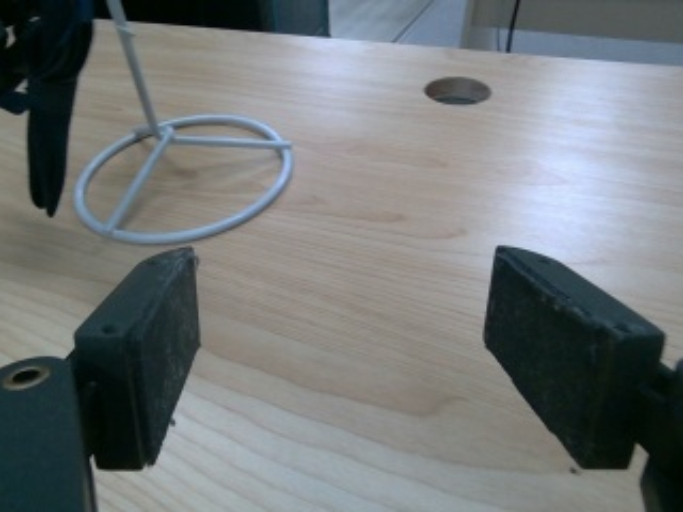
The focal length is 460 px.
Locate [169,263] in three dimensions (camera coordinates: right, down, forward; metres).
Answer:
(-0.035, 0.002, 0.091)

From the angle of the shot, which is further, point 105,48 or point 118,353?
point 105,48

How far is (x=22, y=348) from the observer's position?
0.196 m

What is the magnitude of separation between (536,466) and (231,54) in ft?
1.350

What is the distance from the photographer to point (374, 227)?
25.0cm

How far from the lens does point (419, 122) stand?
0.326 metres

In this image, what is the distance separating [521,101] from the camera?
34.2 centimetres

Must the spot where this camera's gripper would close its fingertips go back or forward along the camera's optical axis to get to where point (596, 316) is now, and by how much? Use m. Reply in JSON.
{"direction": "back", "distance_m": 0.038}

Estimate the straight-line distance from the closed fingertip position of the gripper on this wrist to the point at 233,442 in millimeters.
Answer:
89

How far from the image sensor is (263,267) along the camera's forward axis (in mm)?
230

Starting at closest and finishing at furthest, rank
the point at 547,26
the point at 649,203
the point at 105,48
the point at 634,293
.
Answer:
the point at 634,293 → the point at 649,203 → the point at 105,48 → the point at 547,26

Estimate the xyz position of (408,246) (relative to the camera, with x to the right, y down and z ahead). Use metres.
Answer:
(0.034, -0.005, 0.239)

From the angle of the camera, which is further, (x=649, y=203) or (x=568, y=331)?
(x=649, y=203)

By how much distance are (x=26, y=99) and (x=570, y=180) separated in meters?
0.280

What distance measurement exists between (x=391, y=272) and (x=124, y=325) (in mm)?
168

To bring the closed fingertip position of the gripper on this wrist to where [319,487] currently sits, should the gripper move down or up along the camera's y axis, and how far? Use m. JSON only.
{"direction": "down", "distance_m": 0.070}

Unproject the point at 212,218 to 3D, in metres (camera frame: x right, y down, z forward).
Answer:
(-0.073, -0.021, 0.258)

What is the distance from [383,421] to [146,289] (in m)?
0.118

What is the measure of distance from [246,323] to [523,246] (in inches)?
5.55

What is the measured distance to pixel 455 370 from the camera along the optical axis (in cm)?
18.8

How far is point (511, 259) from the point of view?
99 millimetres

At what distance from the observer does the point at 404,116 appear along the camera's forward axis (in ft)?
1.092

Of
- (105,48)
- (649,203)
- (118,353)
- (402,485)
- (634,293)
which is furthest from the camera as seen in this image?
(105,48)

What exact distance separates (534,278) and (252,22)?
1534 millimetres

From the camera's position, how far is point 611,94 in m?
0.343

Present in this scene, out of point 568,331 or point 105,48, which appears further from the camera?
point 105,48

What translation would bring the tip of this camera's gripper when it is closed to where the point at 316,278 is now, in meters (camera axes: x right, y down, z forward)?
(-0.012, 0.002, 0.111)
